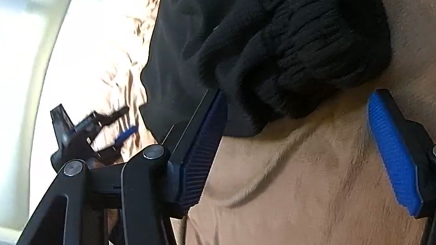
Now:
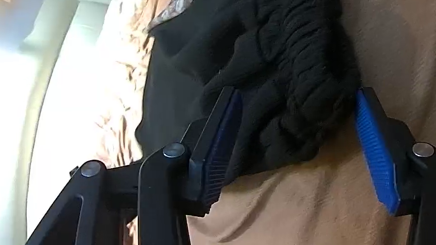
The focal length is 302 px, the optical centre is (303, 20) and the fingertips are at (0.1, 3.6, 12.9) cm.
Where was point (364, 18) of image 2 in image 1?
out of view
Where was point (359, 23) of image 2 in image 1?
out of view
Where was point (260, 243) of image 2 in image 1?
[280, 208]
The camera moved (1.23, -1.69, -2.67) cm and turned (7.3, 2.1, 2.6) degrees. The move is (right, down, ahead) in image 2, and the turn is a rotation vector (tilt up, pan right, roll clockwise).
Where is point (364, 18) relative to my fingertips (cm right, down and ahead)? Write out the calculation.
In image 1: out of view, so can't triangulate
Depth ≈ 16.4 cm
Right of the camera = (x - centre x) · depth / focal length = (364 - 303) · 16.4 / 302 = 3.3 cm
Down from the camera = (y - centre y) · depth / focal length = (18 - 20) · 16.4 / 302 = -0.1 cm
From the fingertips = (right, down, depth) - fingertips = (3.3, -0.1, 16.4) - (0.1, 3.6, 12.9) = (3.2, -3.7, 3.5) cm
Would the fingertips close on that exact spot? no
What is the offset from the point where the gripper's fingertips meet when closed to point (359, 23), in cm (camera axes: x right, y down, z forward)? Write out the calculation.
In image 1: out of view, so can't triangulate
Depth ≈ 16.7 cm
Right of the camera = (x - centre x) · depth / focal length = (359 - 303) · 16.7 / 302 = 3.1 cm
Down from the camera = (y - centre y) · depth / focal length = (23 - 20) · 16.7 / 302 = 0.2 cm
From the fingertips = (right, down, depth) - fingertips = (3.1, 0.2, 16.7) - (0.1, 3.6, 12.9) = (3.0, -3.4, 3.8) cm
Would the fingertips close on that exact spot? no
